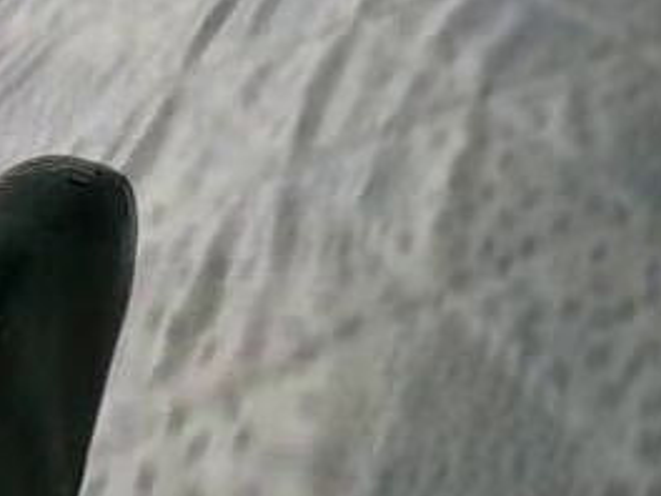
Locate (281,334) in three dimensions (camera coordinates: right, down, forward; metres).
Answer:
(-0.016, 0.028, 0.344)

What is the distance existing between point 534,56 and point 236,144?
0.507 ft

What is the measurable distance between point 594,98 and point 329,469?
23.6 cm

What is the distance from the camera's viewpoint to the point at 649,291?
352 mm

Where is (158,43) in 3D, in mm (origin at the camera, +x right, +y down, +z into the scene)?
(-87, -104, 519)

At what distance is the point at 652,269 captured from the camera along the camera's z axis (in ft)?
1.183

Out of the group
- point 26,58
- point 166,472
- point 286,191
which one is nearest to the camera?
point 166,472

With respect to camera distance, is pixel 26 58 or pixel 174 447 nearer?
pixel 174 447

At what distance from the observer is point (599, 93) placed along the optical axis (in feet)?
1.505

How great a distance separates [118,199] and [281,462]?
8.29 inches

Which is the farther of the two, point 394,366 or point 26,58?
point 26,58

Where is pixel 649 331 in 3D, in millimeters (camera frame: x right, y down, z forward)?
(106, 28, 336)

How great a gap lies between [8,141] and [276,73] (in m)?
0.124

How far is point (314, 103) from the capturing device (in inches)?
18.17

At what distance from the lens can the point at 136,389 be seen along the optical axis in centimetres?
32.9

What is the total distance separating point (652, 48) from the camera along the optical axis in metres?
0.490

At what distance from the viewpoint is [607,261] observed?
0.365m

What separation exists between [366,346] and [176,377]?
0.061 m

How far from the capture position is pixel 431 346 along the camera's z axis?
336mm

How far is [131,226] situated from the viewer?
108mm

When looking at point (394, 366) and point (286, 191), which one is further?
point (286, 191)

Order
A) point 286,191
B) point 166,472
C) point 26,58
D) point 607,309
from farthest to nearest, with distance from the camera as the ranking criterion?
point 26,58, point 286,191, point 607,309, point 166,472

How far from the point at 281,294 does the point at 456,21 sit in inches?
8.74
